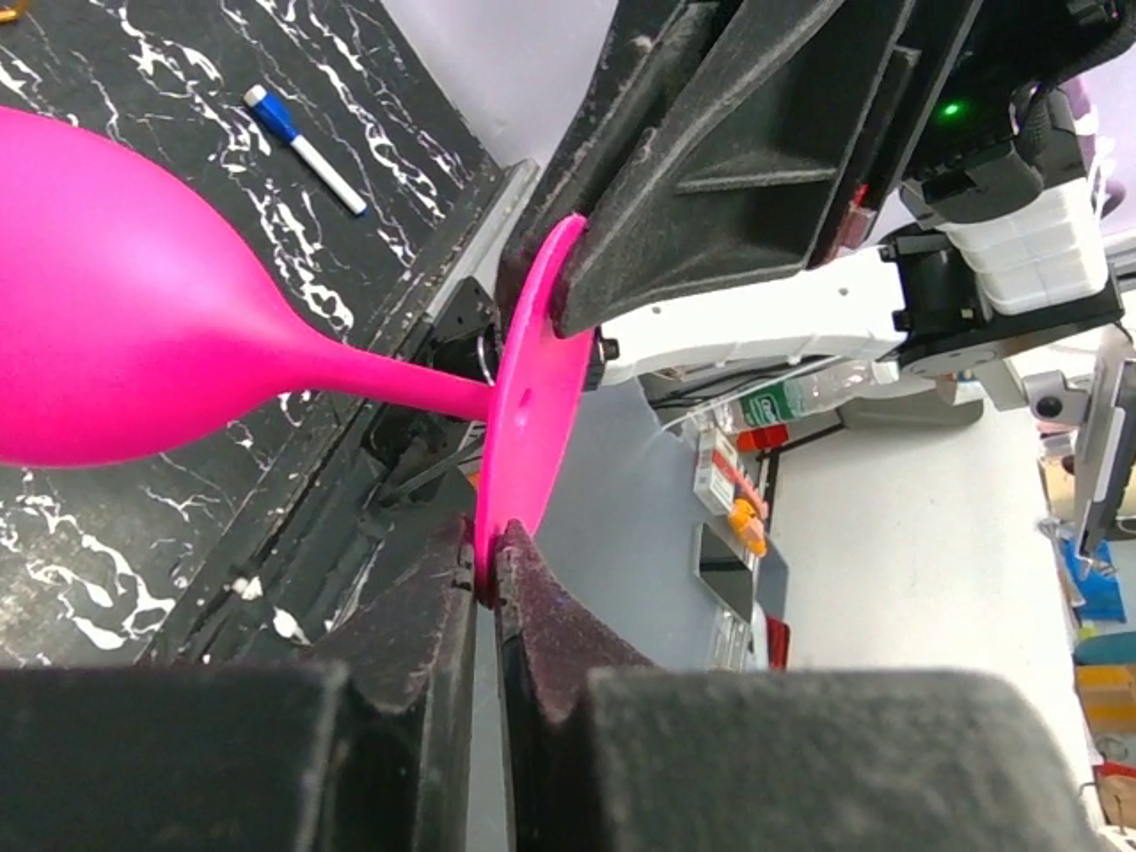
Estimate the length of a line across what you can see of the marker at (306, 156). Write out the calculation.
Physical span ≈ 10.8 cm
Edges: (250, 88), (357, 216)
Span in pixels = √((357 − 250)² + (216 − 88)²) = 167 px
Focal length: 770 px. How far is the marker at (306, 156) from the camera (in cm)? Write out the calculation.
Depth = focal length × physical span ÷ span in pixels = 770 × 10.8 ÷ 167 = 49.8 cm
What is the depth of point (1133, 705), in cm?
196.0
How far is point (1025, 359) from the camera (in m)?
0.808
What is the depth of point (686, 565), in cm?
84.8
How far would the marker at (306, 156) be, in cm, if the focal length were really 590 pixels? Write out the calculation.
Depth = focal length × physical span ÷ span in pixels = 590 × 10.8 ÷ 167 = 38.2 cm
